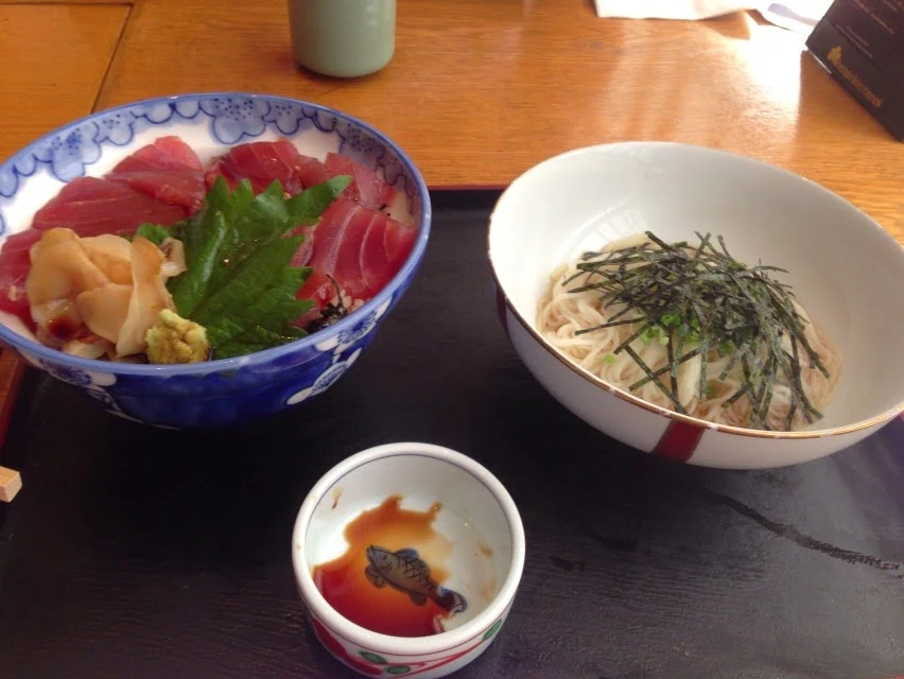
Q: camera to the red tuna slice at (103, 208) distance pls
Answer in centimetres. Number only.
A: 37.8
Q: camera to the soy sauce in dish at (392, 573) distance pls
Answer in centimetres. Number only.
A: 33.7
Q: camera to the spot at pixel (764, 530) distance pls
Answer in centimetres. Number only.
A: 36.2
Q: camera to the spot at pixel (336, 526) distance pls
Answer in centimetres. Number only.
A: 34.5
Q: camera to the spot at pixel (863, 568) distance pls
Answer in centimetres. Number only.
A: 35.4
Q: camera to the spot at pixel (618, 185) distance pls
Answer in centimetres. Number only.
A: 45.3
